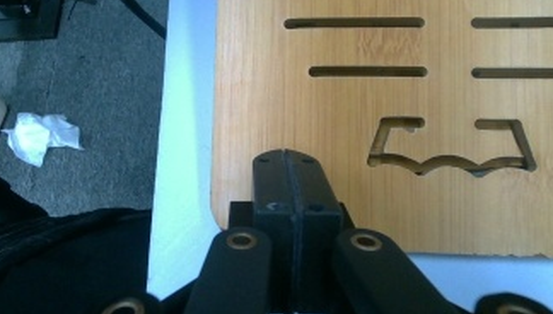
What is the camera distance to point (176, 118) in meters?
0.13

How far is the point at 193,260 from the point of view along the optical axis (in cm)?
11.5

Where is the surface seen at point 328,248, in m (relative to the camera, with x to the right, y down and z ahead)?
(0.010, 0.018, 0.074)

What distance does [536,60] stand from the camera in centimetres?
11.5

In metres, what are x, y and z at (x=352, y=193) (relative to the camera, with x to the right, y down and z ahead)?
(0.022, 0.011, 0.112)

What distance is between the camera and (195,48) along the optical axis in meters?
0.14

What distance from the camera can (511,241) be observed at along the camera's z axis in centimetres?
11.0

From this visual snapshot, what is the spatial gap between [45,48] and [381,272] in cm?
113.4

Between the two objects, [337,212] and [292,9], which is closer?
[337,212]

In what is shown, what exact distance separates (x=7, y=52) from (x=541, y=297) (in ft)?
3.95

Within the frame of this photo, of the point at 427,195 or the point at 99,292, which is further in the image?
the point at 99,292

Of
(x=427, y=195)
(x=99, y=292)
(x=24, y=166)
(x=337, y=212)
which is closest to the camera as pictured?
(x=337, y=212)

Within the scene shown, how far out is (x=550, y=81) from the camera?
0.375 feet

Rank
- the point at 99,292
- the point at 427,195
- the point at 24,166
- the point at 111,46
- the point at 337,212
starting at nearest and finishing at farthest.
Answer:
the point at 337,212 → the point at 427,195 → the point at 99,292 → the point at 24,166 → the point at 111,46

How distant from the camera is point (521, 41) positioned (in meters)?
0.12

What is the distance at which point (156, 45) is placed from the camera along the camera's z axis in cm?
93.6

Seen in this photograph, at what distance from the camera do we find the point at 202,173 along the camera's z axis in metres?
0.12

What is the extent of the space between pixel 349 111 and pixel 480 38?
44 mm

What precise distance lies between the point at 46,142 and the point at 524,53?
0.96m

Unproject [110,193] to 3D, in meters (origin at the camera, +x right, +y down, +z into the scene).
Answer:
(-0.377, 0.083, 0.810)

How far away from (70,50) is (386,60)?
104.1 centimetres

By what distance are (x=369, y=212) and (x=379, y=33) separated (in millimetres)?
55

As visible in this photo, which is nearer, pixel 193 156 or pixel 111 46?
pixel 193 156
